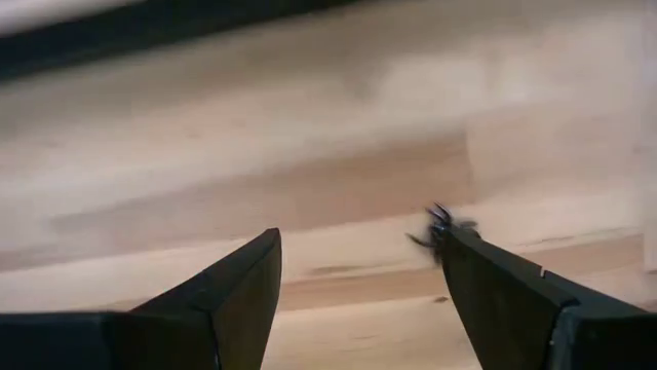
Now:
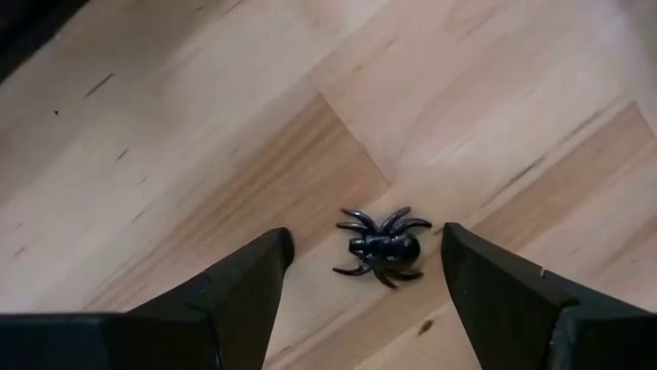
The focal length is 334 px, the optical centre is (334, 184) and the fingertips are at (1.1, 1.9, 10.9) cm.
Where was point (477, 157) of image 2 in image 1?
[537, 216]
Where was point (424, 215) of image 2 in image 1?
[481, 232]
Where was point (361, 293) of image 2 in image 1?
[414, 258]
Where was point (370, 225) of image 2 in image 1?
[448, 220]
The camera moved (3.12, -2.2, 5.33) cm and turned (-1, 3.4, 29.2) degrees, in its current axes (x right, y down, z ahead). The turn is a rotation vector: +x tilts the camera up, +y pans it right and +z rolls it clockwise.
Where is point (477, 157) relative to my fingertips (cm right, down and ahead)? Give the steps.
Match in image 1: (537, 216)
Lens distortion: small
Corrected for the turn = (537, 216) rotated by (1, -3.4, -29.2) degrees = (501, 115)
Disparity in y = 115 − 157 = -42 px
Pixels from centre = 115 − 184 = -69 px
Depth = (focal length × move down − pixels from centre × move ahead) / disparity = (334 × (-2.2) − (-69) × 5.33) / (-42) = (-734.8 − (-367.77)) / (-42) = -367.03 / (-42) = 8.7 cm
Right of the camera = (x − centre x) × depth / focal length = (477 − 334) × 8.7 / 334 = 3.7 cm
Down from the camera = (y − centre y) × depth / focal length = (157 − 184) × 8.7 / 334 = -0.7 cm
From the fingertips = (right, down, depth) − fingertips = (3.7, -0.7, 8.7) − (1.1, 1.9, 10.9) = (2.6, -2.6, -2.2) cm
If I closed now, would that point be between the fingertips? no
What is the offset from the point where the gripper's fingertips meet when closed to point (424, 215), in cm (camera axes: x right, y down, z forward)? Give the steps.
Match in image 1: (481, 232)
Lens distortion: small
Corrected for the turn = (481, 232) rotated by (1, -3.4, -29.2) degrees = (462, 154)
Disparity in y = 154 − 215 = -61 px
Pixels from centre = 154 − 184 = -30 px
Depth = (focal length × move down − pixels from centre × move ahead) / disparity = (334 × (-2.2) − (-30) × 5.33) / (-61) = (-734.8 − (-159.9)) / (-61) = -574.9 / (-61) = 9.4 cm
Right of the camera = (x − centre x) × depth / focal length = (424 − 334) × 9.4 / 334 = 2.5 cm
Down from the camera = (y − centre y) × depth / focal length = (215 − 184) × 9.4 / 334 = 0.9 cm
From the fingertips = (right, down, depth) − fingertips = (2.5, 0.9, 9.4) − (1.1, 1.9, 10.9) = (1.4, -1.0, -1.5) cm
If I closed now, would that point be between the fingertips? maybe
